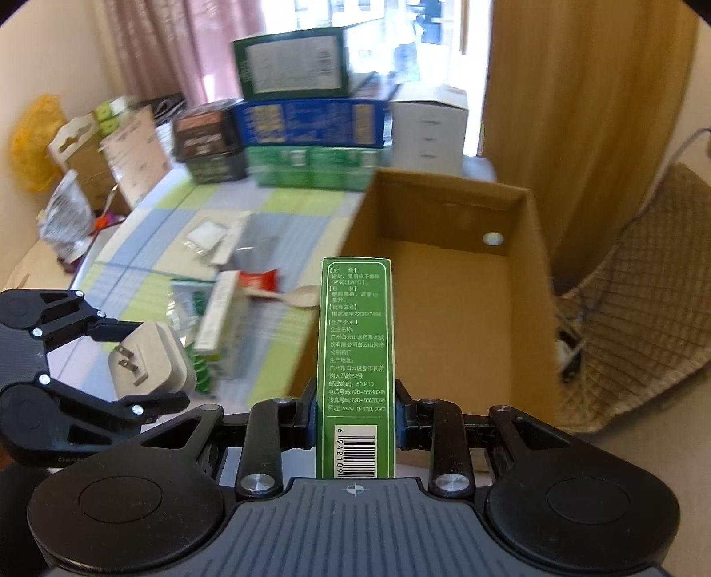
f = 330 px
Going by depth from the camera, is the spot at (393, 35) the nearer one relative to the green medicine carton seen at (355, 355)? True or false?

false

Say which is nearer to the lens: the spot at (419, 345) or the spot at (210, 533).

the spot at (210, 533)

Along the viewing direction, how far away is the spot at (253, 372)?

39.3cm

